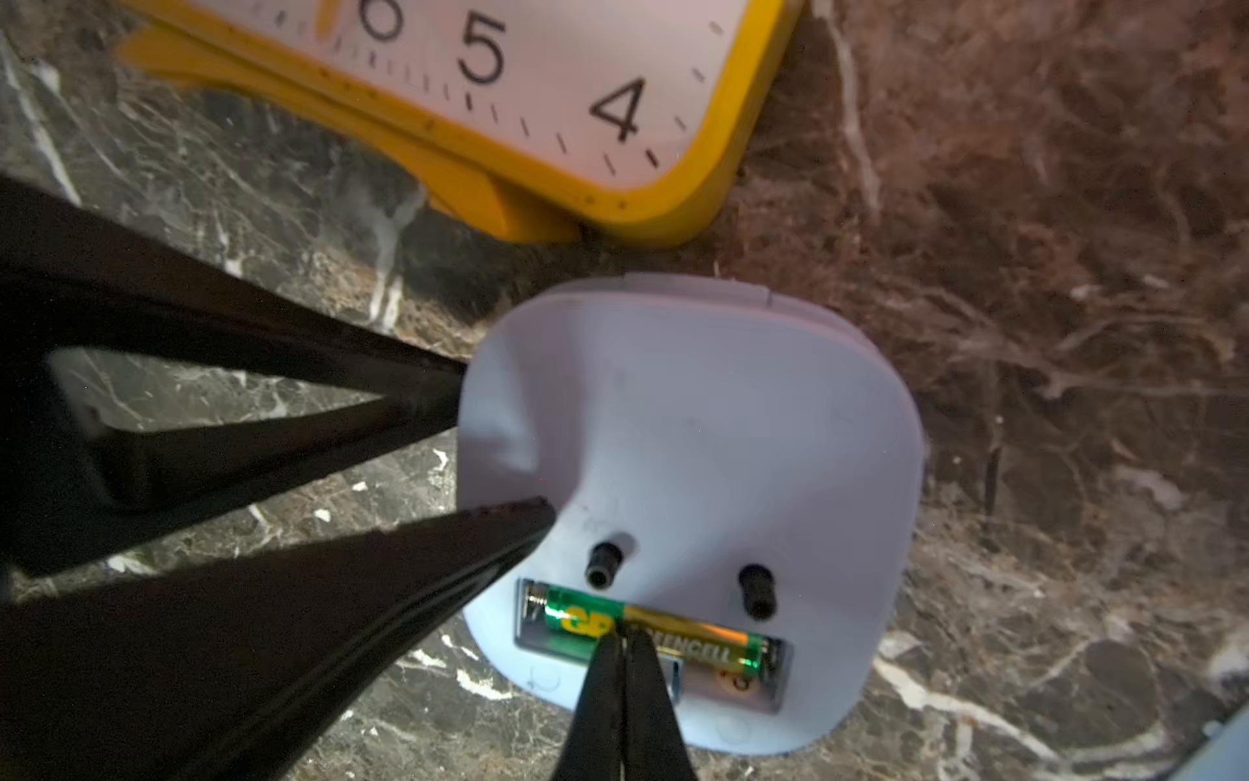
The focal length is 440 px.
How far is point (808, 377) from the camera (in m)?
0.074
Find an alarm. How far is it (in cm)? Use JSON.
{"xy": [708, 440], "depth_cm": 7.9}
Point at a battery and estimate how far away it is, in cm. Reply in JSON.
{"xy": [702, 640], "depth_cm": 9.2}
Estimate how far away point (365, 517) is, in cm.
15.0
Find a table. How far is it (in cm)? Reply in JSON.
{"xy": [1012, 202], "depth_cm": 9.5}
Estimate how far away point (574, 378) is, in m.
0.082
